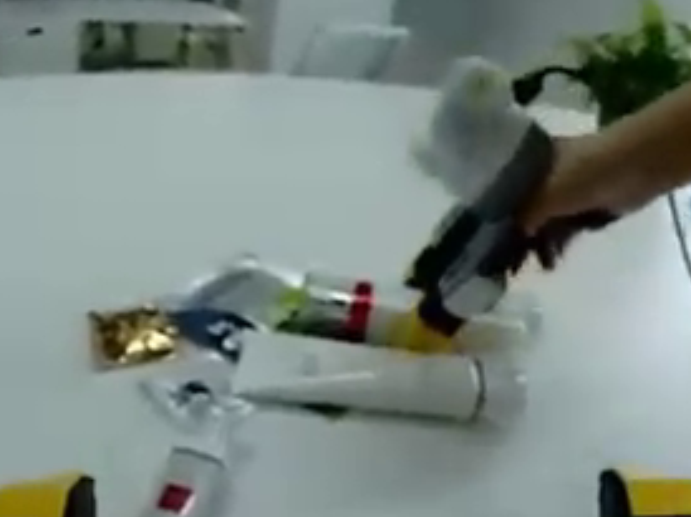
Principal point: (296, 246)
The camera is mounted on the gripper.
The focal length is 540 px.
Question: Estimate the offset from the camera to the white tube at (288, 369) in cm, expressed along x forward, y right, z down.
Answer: (33.1, -2.8, 7.3)

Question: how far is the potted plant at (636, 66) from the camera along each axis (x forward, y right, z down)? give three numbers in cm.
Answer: (91.3, 61.7, -37.8)

